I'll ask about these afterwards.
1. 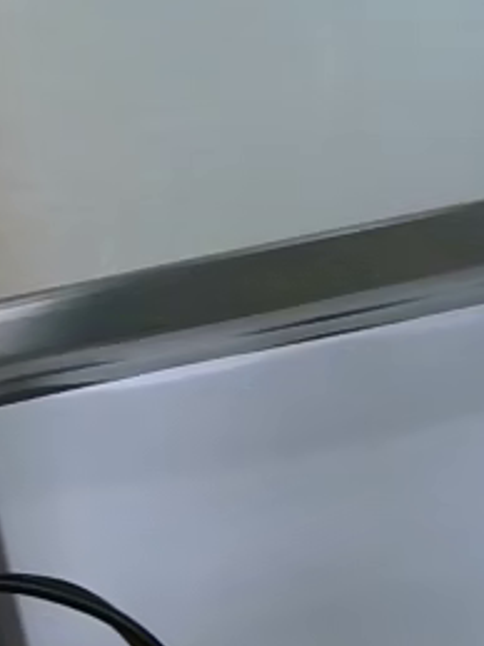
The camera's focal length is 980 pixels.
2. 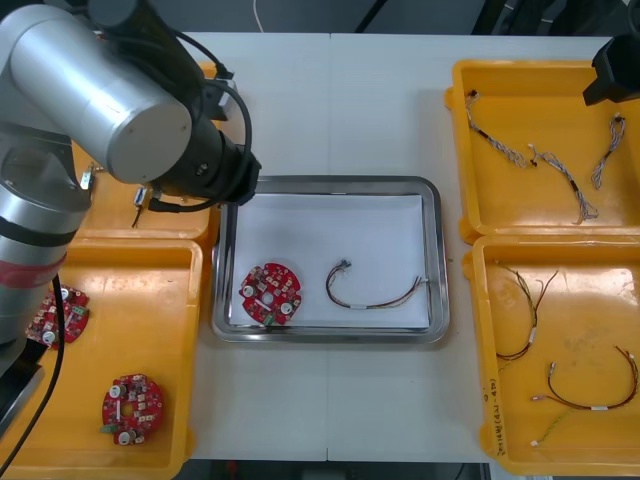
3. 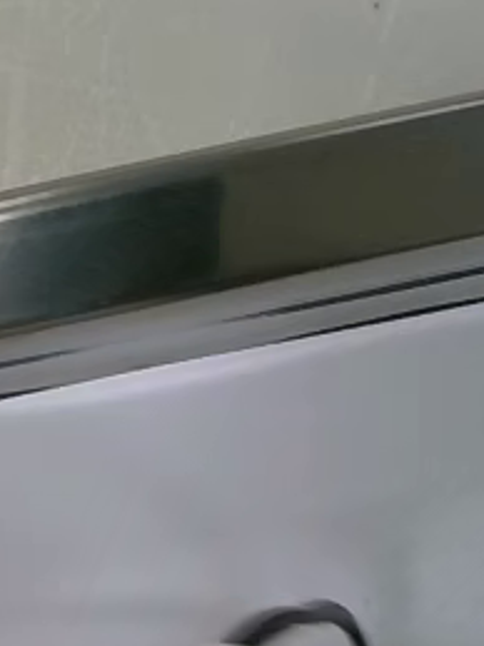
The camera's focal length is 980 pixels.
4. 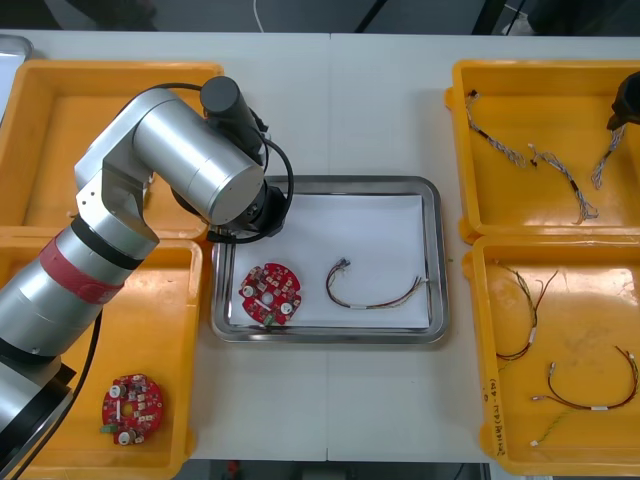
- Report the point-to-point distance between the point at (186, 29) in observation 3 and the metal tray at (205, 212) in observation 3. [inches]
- 1.5 in.
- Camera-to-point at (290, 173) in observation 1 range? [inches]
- 8.7 in.
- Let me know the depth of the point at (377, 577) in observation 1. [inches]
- 8.9 in.
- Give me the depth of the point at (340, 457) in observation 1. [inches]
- 8.8 in.
